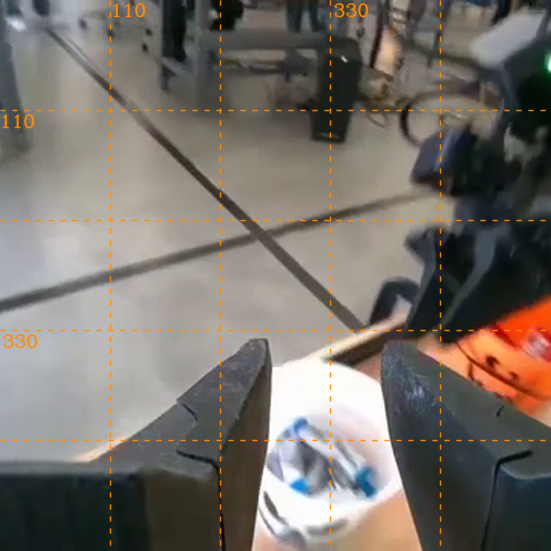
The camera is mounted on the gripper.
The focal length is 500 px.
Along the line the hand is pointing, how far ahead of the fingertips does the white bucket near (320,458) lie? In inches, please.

Approx. 11.8 in.

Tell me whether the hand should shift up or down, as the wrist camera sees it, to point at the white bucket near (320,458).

Down.

